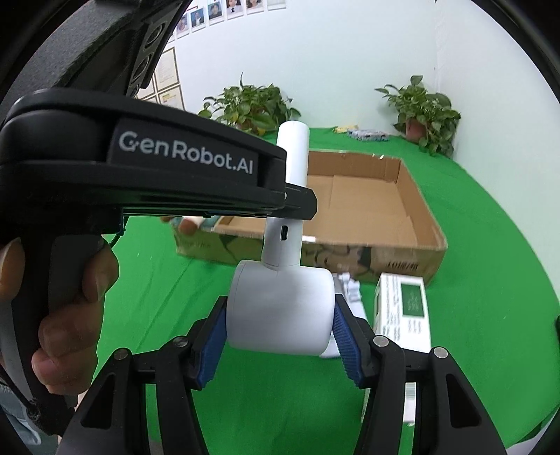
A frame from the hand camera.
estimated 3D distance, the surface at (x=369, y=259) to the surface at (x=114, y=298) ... 44 centimetres
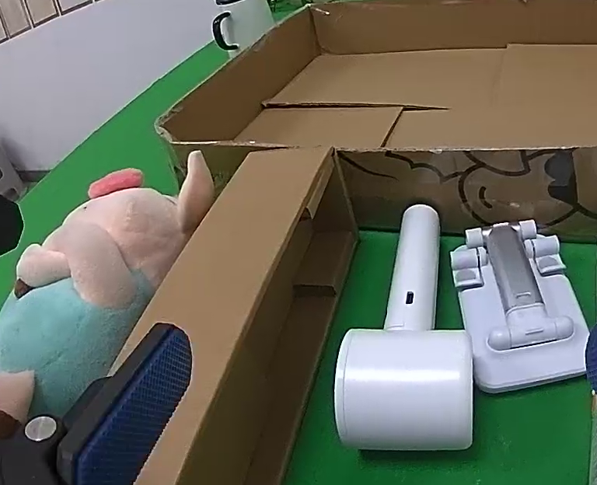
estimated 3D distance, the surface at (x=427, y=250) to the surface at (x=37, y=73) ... 310 centimetres
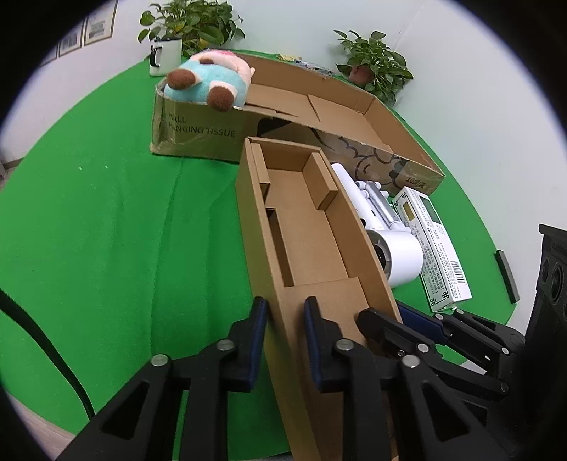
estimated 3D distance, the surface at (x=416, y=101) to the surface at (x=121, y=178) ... 110 centimetres
